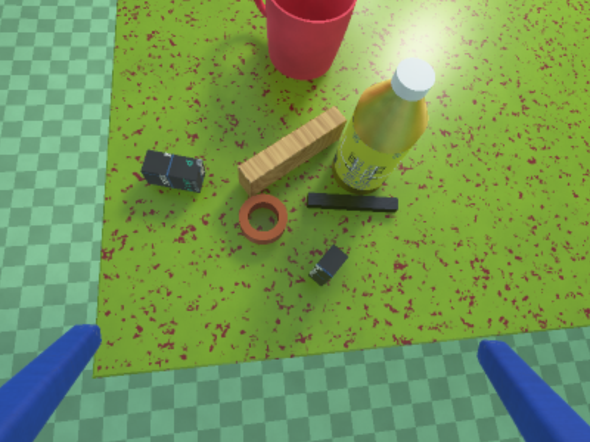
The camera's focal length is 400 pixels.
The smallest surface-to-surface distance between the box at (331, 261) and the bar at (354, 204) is 2 in.
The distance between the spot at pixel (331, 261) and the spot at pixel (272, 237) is 3 in.
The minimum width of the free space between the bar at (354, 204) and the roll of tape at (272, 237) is 1 in.
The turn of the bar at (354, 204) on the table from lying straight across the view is 1 deg.
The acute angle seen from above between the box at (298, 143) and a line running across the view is 38 deg.
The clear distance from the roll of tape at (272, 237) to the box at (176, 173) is 2 in.
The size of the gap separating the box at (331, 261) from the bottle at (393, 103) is 3 in.
